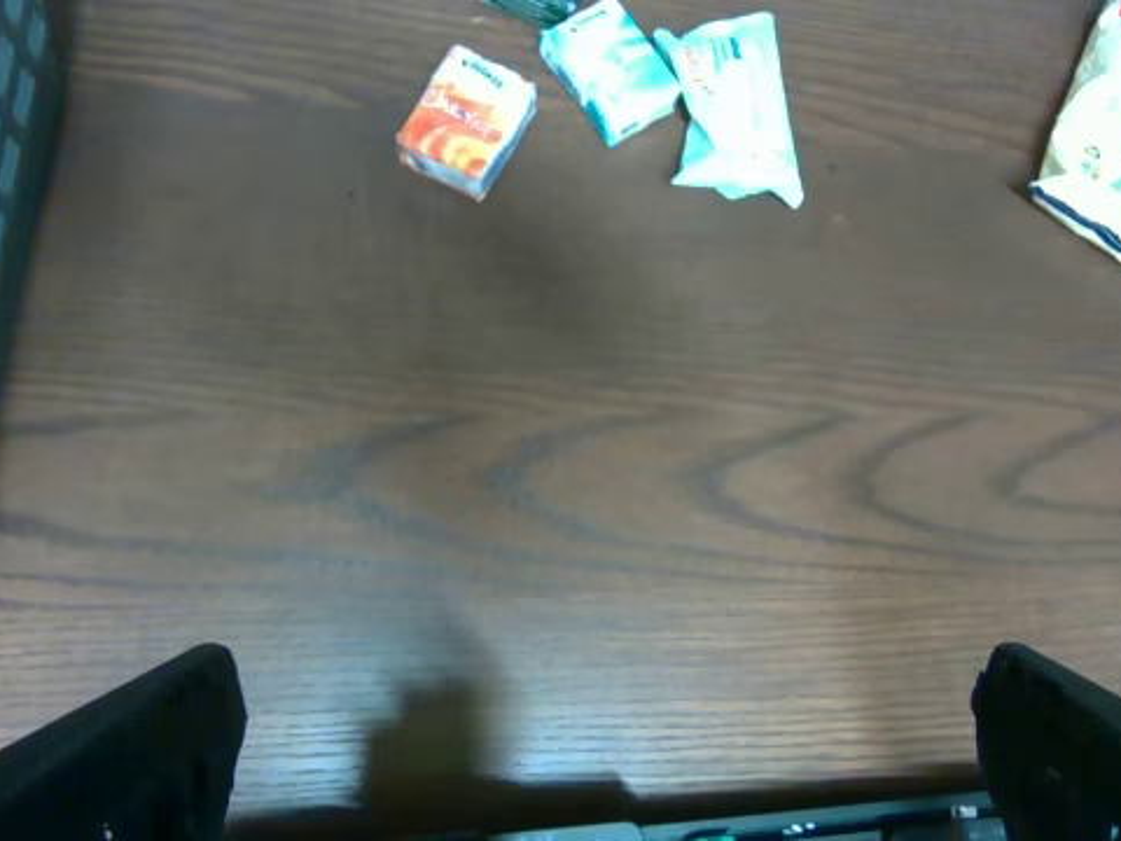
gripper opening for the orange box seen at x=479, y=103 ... 6 centimetres
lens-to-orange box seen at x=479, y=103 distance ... 42 centimetres
